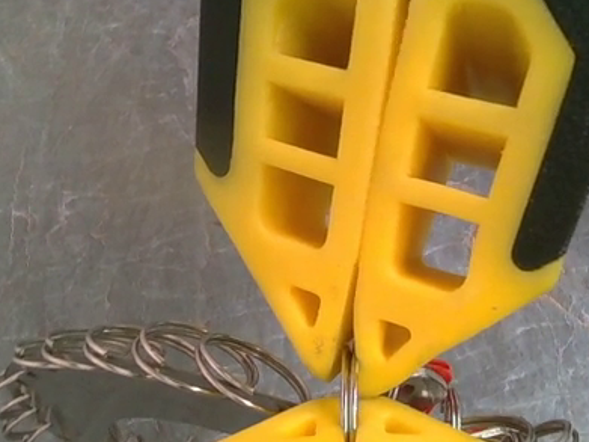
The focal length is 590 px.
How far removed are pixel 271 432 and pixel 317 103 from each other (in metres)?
0.044

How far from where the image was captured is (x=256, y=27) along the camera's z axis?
0.075 m

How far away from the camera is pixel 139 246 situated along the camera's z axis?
359 millimetres

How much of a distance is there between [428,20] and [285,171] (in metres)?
0.029

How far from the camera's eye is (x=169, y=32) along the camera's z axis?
0.483 m

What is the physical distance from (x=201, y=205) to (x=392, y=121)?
1.012ft

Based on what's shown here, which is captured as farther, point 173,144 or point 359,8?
point 173,144

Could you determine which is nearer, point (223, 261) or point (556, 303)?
point (556, 303)

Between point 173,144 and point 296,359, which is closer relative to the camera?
point 296,359

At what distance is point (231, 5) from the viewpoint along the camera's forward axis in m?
0.076

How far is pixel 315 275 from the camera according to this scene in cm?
8.3

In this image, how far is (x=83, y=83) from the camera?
0.454m

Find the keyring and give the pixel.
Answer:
(146,365)

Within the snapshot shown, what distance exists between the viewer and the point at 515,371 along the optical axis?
28.7 cm

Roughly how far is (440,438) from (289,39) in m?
0.056

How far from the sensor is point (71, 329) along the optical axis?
12.94 inches

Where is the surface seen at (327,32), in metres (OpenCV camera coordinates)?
(0.005, -0.026, 0.081)

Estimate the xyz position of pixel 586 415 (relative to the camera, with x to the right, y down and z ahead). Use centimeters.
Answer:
(13.8, 9.2, 27.1)
